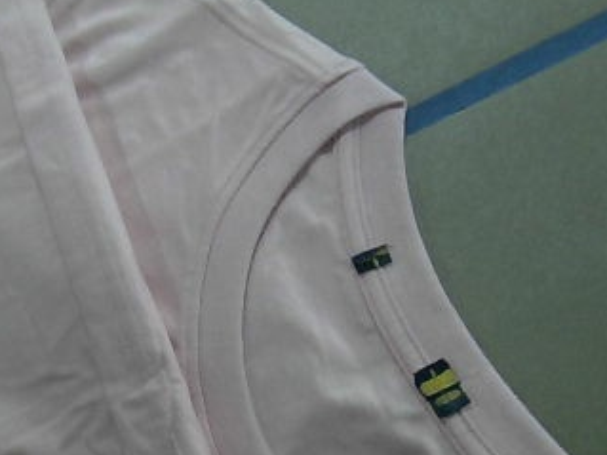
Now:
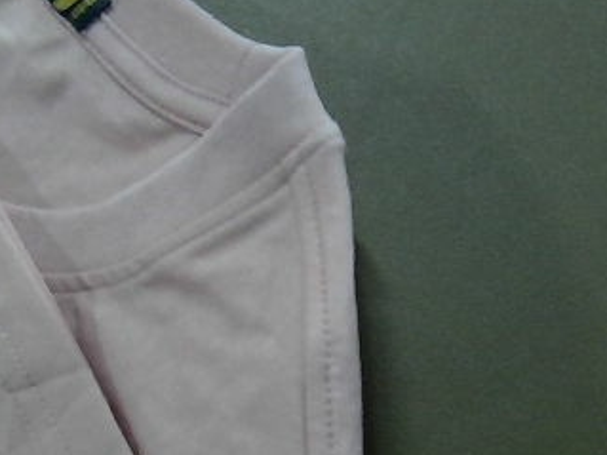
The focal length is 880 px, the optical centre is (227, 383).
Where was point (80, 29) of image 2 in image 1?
[441, 415]
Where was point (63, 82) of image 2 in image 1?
[419, 451]
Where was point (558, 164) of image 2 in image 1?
out of view
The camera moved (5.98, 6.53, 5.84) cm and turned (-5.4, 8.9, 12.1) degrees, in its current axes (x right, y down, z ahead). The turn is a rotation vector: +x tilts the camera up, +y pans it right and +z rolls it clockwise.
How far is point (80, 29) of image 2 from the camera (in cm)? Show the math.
Same point in image 1: (441, 415)
Lens distortion: small
Without the rotation = (441, 415) rotated by (5.4, -8.9, -12.1) degrees = (295, 302)
Disparity in y = 302 - 29 = 273 px
Pixels from centre = 302 - 383 = -81 px
Depth = (focal length * move down - pixels from centre * move ahead) / disparity = (880 * 6.53 - (-81) * 5.84) / 273 = (5746.4 - (-473.04)) / 273 = 6219.44 / 273 = 22.8 cm
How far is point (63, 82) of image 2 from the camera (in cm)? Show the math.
Same point in image 1: (419, 451)
Lens distortion: small
Without the rotation = (419, 451) rotated by (5.4, -8.9, -12.1) degrees = (281, 341)
Disparity in y = 341 - 82 = 259 px
Pixels from centre = 341 - 383 = -42 px
Depth = (focal length * move down - pixels from centre * move ahead) / disparity = (880 * 6.53 - (-42) * 5.84) / 259 = (5746.4 - (-245.28)) / 259 = 5991.68 / 259 = 23.1 cm
